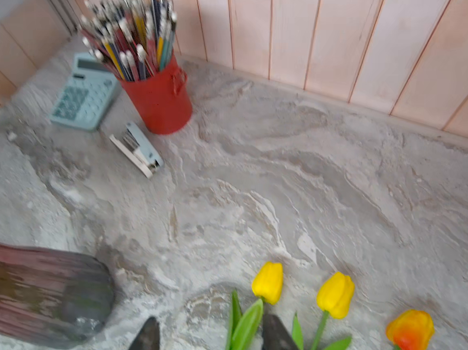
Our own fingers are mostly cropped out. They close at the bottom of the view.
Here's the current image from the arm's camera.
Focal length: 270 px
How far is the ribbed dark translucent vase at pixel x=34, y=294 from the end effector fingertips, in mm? 238 mm
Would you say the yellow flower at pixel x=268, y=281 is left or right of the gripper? right
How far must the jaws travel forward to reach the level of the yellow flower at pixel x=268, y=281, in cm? 16.6 cm
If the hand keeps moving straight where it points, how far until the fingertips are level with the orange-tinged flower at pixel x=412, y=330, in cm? 11.4 cm
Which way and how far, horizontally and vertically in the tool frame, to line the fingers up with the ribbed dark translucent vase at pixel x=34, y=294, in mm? 170 mm to the left, 118 mm down
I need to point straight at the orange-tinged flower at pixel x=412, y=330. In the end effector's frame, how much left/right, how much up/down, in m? 0.192 m to the right, 0.155 m down
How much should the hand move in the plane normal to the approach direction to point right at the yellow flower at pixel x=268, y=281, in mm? 60 mm to the right, 149 mm down
